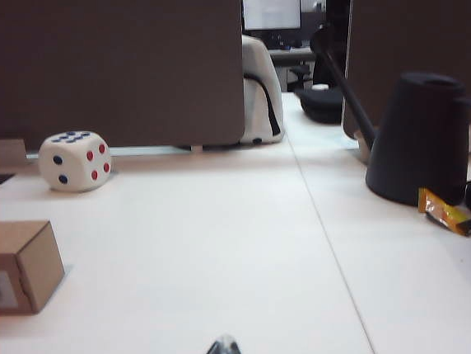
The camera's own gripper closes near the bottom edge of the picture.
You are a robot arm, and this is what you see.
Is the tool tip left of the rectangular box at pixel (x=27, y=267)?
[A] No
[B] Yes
[A] No
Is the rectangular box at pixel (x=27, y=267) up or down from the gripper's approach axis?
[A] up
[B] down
[B] down
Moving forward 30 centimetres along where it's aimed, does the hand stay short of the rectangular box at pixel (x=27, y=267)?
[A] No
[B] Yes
[A] No
